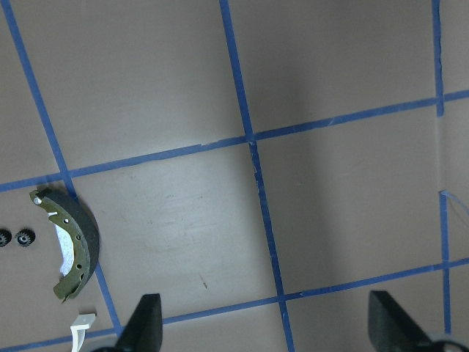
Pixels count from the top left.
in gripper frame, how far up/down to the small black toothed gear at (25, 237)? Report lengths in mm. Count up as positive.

-55

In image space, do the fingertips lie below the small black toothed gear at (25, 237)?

yes

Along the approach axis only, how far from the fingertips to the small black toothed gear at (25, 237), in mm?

280

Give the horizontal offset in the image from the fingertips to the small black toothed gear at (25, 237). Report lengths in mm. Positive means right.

-293

